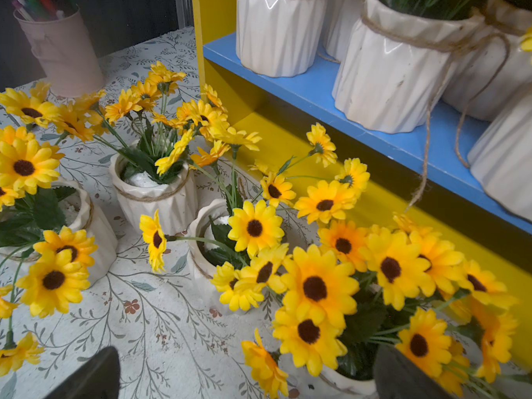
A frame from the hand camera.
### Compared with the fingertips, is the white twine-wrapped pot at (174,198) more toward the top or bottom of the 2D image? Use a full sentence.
The white twine-wrapped pot at (174,198) is nearer the top of the 2D image than the fingertips.

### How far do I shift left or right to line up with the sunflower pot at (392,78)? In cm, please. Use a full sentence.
Measured left/right from the fingertips, the sunflower pot at (392,78) sits 10.9 centimeters to the right.

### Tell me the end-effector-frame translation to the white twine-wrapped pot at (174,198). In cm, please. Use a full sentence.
Go 8.7 centimeters to the left, 2.6 centimeters down and 19.7 centimeters forward.

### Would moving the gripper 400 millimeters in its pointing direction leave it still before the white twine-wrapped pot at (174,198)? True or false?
false

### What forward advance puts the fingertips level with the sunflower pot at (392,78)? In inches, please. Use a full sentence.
Projected onto the approach axis, the distance from the fingertips to the sunflower pot at (392,78) comes to 6.6 inches.

